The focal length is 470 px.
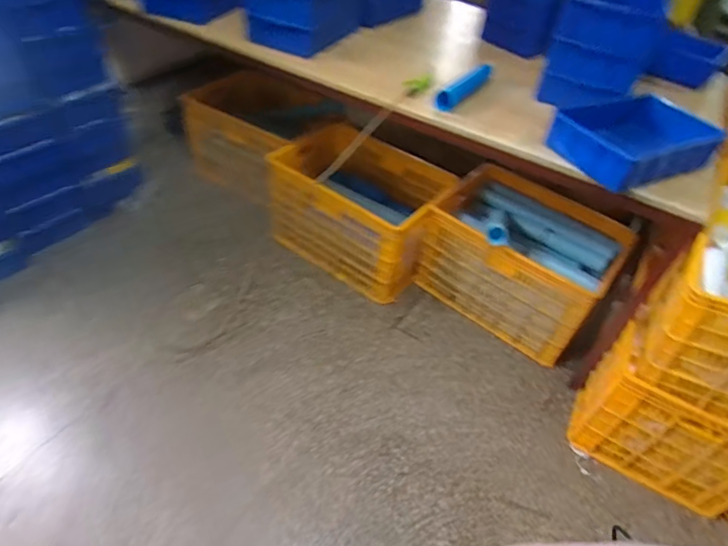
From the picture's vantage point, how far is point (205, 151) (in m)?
1.95

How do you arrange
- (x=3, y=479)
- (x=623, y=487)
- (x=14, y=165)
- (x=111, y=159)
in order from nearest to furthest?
(x=3, y=479) → (x=623, y=487) → (x=14, y=165) → (x=111, y=159)

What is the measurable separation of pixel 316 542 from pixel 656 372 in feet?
3.21

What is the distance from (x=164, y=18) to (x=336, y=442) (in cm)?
150.4

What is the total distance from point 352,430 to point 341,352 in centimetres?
27.7

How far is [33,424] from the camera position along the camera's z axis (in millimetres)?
1364

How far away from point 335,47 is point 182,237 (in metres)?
0.91

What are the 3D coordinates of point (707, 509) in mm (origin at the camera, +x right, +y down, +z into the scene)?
(962, 663, 1322)

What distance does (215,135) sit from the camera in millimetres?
1930

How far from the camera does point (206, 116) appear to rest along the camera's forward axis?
1902 mm

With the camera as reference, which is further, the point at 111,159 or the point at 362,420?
the point at 111,159

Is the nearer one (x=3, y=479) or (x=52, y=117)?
(x=3, y=479)

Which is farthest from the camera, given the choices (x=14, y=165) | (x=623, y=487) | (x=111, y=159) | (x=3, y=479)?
(x=111, y=159)

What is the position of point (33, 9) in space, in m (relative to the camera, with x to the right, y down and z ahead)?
(-0.996, -0.793, 1.422)

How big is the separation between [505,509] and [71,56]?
195.2 cm

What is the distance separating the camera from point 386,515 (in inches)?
51.15

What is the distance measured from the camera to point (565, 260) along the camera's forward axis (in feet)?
5.41

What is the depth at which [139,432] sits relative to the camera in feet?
4.50

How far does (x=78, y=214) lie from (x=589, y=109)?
5.906 ft

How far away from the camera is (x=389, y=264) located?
166.2 cm

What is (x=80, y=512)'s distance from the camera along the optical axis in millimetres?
1226

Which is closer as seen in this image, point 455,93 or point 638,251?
point 455,93

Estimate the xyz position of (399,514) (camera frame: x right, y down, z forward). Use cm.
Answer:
(9.8, 66.6, 130.0)
